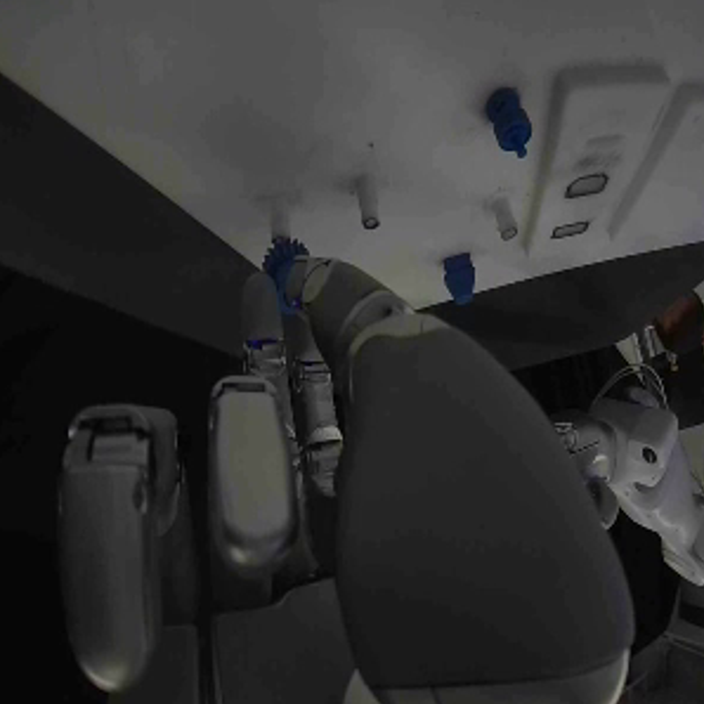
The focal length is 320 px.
the surface at x=402, y=38 distance to camera (metres) = 0.083
the surface at x=204, y=95 depth value (metres) = 0.089
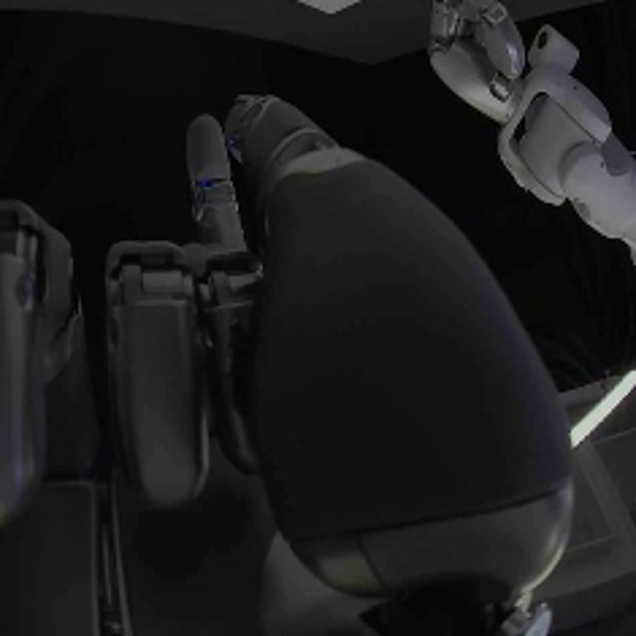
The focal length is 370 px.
the surface at x=588, y=77 distance to camera (metres) = 0.924
the surface at x=556, y=261 depth value (metres) = 1.059
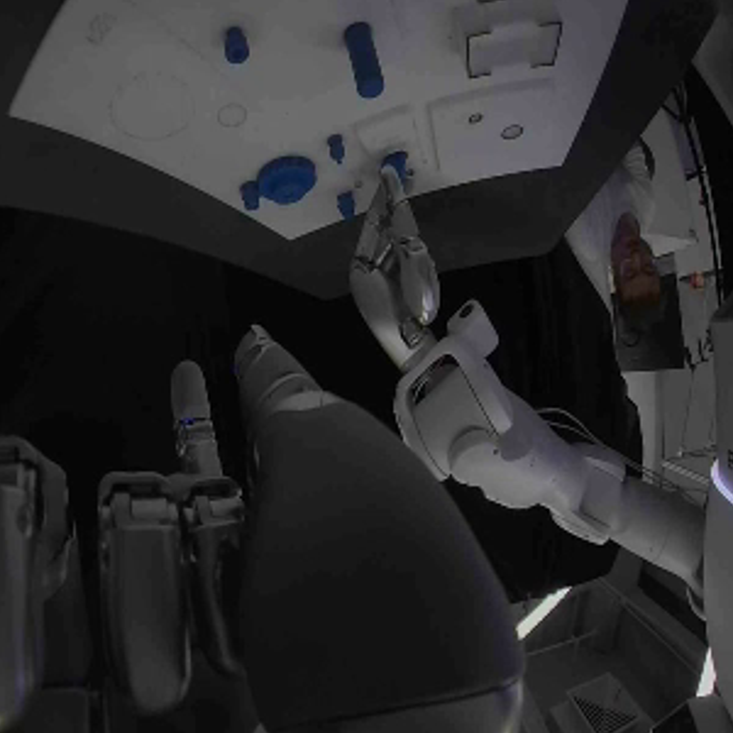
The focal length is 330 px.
the surface at x=489, y=543 distance to camera (metres) = 1.173
the surface at x=521, y=521 depth value (metres) = 1.193
